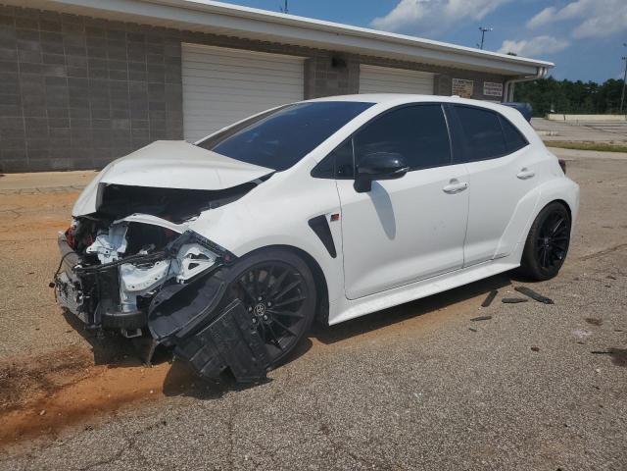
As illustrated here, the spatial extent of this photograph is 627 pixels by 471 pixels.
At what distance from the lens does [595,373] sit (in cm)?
345

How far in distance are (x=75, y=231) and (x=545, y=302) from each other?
3.85 meters

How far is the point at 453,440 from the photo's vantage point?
8.88 feet

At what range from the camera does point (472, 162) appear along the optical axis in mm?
4426

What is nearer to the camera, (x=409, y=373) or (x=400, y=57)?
(x=409, y=373)

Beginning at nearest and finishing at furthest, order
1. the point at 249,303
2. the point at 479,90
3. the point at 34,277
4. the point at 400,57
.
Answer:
the point at 249,303 → the point at 34,277 → the point at 400,57 → the point at 479,90

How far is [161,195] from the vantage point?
3488 mm

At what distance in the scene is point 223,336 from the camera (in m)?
2.96

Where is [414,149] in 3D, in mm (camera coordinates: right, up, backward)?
(779, 659, -4109)

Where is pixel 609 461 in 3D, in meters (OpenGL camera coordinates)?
(1.42, -1.08, -2.57)

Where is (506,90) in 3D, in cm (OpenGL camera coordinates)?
(788, 589, -2178)

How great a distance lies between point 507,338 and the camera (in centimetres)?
396

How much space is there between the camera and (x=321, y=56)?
15305mm

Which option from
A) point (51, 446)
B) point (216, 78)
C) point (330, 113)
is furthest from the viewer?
point (216, 78)

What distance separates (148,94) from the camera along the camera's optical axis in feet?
40.9

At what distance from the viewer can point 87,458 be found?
2.52 meters

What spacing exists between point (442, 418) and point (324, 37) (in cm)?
1267

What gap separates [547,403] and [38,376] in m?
3.03

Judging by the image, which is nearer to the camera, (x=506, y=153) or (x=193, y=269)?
(x=193, y=269)

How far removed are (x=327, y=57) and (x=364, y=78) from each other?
179cm

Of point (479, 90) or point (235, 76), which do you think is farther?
point (479, 90)

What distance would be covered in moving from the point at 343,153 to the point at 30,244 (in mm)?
4281

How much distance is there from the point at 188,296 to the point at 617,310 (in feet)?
11.9
